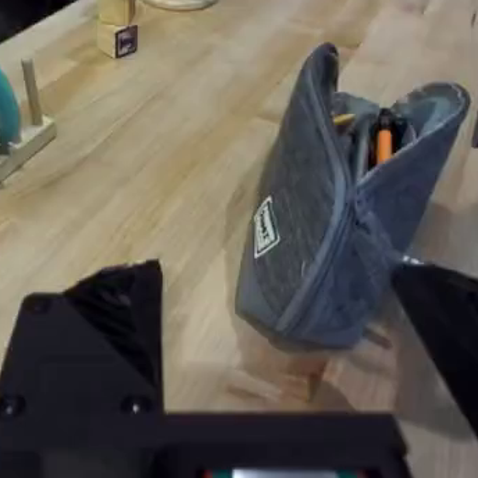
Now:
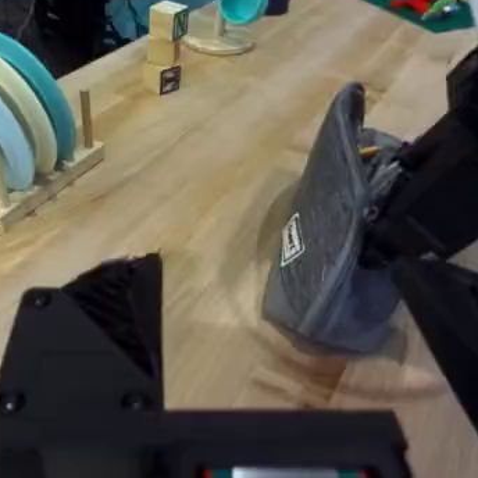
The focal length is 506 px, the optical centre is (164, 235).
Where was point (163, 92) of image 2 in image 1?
[119, 55]
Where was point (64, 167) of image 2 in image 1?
[10, 149]
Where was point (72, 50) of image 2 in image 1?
[24, 1]
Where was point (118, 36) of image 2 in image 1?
out of view
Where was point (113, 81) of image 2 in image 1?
[63, 44]
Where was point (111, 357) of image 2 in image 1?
on the gripper
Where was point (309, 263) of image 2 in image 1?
[285, 256]
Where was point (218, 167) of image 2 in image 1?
[183, 141]
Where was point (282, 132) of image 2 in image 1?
[250, 98]
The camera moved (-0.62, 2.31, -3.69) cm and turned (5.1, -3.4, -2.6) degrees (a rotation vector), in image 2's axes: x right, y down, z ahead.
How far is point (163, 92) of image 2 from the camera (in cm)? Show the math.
Match in image 1: (119, 55)
Lens distortion: small
Without the rotation = (119, 55) rotated by (-5.1, 3.4, 2.6) degrees = (157, 104)
Disparity in y = 104 - 92 = 12 px
Pixels from centre = 104 - 235 = -131 px
Depth = (focal length * move down - pixels from centre * move ahead) / disparity = (506 * 2.31 - (-131) * (-3.69)) / 12 = (1168.86 - 483.39) / 12 = 685.47 / 12 = 57.1 cm
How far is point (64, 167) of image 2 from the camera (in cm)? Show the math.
Match in image 1: (10, 149)
Lens distortion: small
Without the rotation = (10, 149) rotated by (-5.1, 3.4, 2.6) degrees = (47, 190)
Disparity in y = 190 - 167 = 23 px
Pixels from centre = 190 - 235 = -45 px
Depth = (focal length * move down - pixels from centre * move ahead) / disparity = (506 * 2.31 - (-45) * (-3.69)) / 23 = (1168.86 - 166.05) / 23 = 1002.81 / 23 = 43.6 cm
